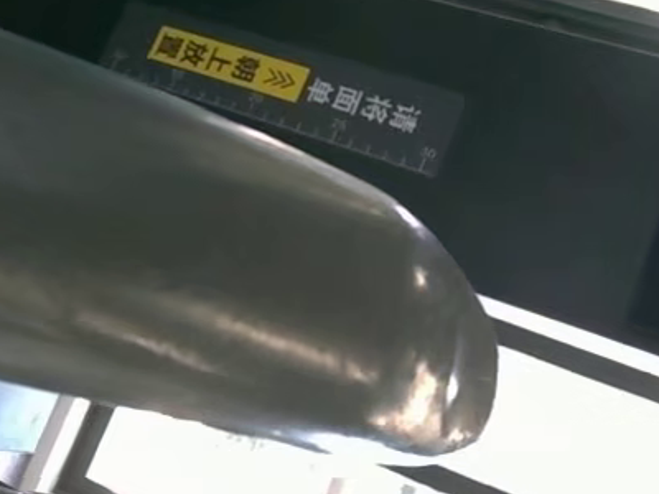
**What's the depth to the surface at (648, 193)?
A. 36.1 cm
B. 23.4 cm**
A.

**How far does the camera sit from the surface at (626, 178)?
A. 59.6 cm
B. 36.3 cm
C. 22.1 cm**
B.

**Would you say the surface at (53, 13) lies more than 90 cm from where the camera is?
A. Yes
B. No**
B.

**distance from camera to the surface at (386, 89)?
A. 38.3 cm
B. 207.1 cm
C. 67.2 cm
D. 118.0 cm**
A.

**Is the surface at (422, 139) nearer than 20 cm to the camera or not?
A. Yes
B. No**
B.

